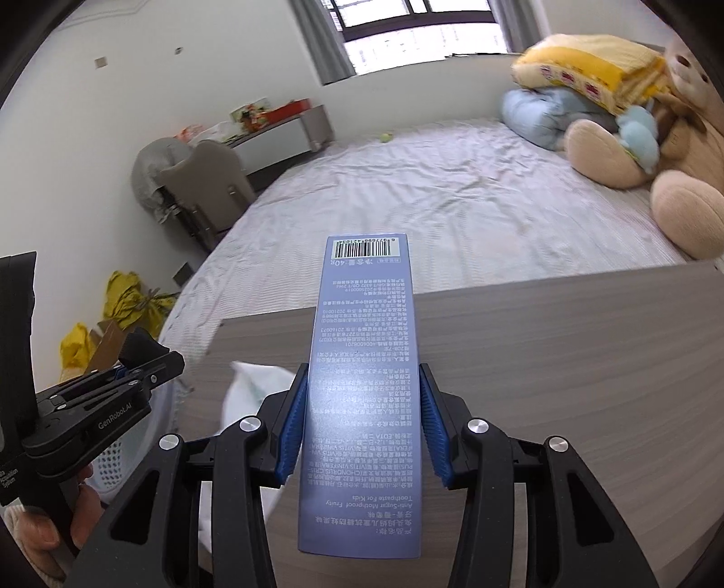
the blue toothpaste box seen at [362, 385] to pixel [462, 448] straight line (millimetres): 46
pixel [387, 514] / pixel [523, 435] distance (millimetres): 142
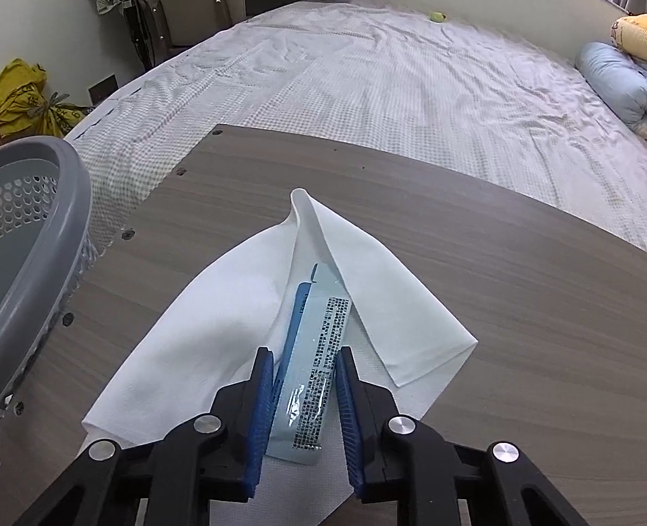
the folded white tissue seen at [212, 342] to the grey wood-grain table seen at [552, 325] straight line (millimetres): 157
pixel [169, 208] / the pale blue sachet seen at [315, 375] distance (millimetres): 129
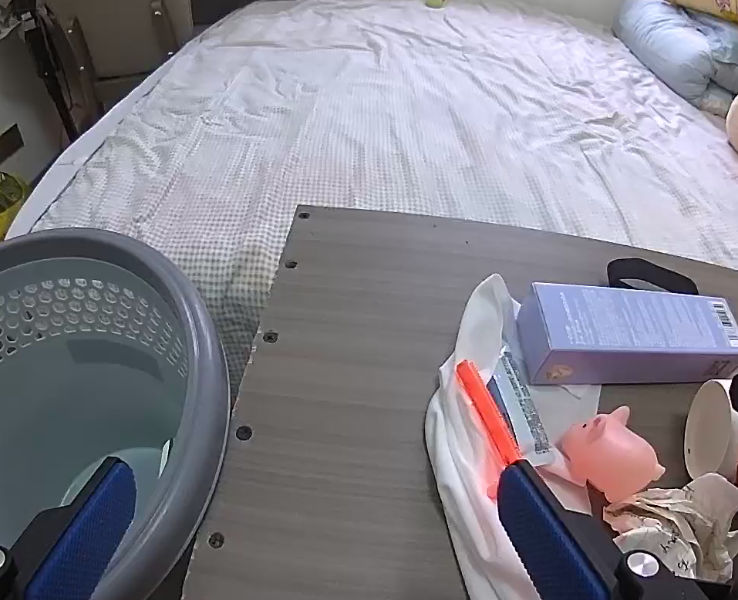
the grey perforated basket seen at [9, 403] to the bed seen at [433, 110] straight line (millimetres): 642
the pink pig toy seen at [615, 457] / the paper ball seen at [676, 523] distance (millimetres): 43
